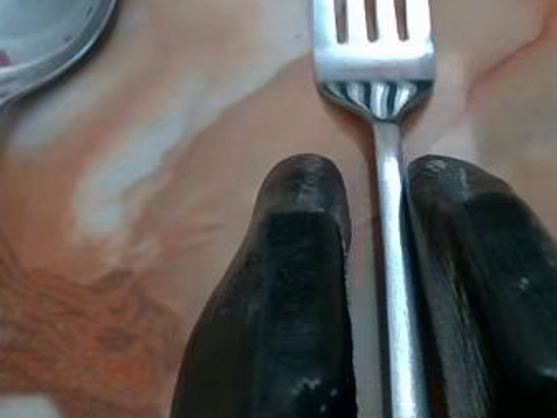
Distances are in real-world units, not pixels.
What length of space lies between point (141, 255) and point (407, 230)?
0.144 feet

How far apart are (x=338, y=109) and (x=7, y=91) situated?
6.1cm

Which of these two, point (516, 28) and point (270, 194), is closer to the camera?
point (270, 194)

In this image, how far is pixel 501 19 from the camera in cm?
13.2

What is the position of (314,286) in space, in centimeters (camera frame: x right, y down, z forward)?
(0.4, 0.8, 6.9)

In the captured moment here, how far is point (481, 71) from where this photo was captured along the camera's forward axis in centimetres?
12.5

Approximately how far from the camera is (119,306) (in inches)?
4.23

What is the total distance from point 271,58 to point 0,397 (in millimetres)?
74

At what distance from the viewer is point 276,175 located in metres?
0.110

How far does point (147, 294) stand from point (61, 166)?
0.031 metres

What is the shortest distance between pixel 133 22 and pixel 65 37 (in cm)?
1.7

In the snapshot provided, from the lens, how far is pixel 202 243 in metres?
0.110

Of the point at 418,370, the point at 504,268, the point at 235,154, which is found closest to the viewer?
the point at 504,268

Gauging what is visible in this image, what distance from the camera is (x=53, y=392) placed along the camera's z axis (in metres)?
0.102

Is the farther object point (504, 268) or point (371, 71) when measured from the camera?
point (371, 71)

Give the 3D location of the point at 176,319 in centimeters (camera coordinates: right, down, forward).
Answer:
(-1.5, 1.6, 10.5)

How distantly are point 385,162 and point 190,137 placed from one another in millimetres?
36

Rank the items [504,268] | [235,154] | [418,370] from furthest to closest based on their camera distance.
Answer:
[235,154], [418,370], [504,268]

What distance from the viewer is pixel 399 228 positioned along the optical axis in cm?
11.2

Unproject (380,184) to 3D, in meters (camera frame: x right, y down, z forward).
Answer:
(0.017, -0.004, 0.114)

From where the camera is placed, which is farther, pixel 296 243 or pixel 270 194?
pixel 270 194

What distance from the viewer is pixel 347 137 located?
0.120 meters

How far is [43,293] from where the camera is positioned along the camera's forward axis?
0.110 m
